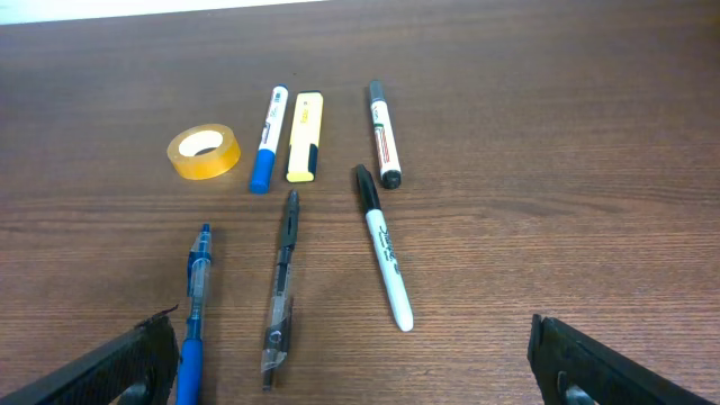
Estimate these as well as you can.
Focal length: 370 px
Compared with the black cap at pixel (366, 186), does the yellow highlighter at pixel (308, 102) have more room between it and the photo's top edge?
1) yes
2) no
2) no
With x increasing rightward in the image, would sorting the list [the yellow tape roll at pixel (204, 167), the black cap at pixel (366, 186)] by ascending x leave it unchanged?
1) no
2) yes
2) yes
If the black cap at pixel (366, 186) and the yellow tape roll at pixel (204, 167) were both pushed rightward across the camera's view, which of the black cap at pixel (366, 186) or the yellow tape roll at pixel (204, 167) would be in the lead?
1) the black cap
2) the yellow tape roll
1) the black cap
